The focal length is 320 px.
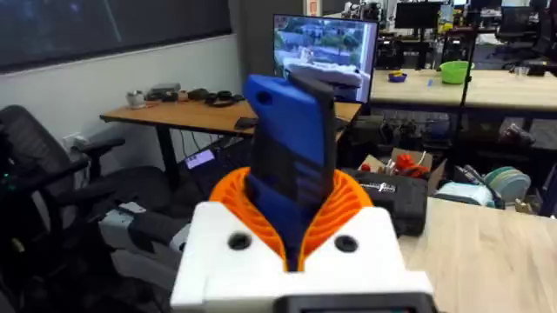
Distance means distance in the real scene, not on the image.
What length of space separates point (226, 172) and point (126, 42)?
1836mm

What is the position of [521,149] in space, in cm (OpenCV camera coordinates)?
(141.2, -1.2, 187.5)

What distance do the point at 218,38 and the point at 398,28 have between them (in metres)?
3.100

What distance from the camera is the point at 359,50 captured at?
4.615 ft

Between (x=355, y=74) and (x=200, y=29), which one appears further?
(x=200, y=29)

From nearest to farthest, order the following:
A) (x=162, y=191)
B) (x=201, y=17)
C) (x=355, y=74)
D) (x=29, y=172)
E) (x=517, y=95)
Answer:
(x=29, y=172) < (x=355, y=74) < (x=162, y=191) < (x=517, y=95) < (x=201, y=17)

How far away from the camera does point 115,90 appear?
2301 mm

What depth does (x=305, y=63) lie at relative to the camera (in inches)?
64.97

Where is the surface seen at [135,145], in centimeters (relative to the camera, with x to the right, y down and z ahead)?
(-116.0, -5.0, 251.2)

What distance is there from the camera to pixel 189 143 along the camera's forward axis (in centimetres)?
301.6

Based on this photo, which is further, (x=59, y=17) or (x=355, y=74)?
(x=59, y=17)

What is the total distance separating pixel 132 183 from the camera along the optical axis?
179.7 centimetres

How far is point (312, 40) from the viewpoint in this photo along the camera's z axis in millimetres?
1567

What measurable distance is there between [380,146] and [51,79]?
7.715 ft

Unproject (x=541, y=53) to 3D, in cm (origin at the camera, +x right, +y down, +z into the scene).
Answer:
(409.8, -156.2, 502.1)

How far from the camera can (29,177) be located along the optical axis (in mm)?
1158

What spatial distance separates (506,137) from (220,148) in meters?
2.016

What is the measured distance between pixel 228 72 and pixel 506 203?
2.910 meters

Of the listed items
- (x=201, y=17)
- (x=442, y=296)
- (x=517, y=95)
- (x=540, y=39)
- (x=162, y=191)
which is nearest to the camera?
(x=442, y=296)

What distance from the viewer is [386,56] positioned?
2724 mm

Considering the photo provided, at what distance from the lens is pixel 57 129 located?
6.524 feet

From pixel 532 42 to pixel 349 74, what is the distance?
5.942 metres
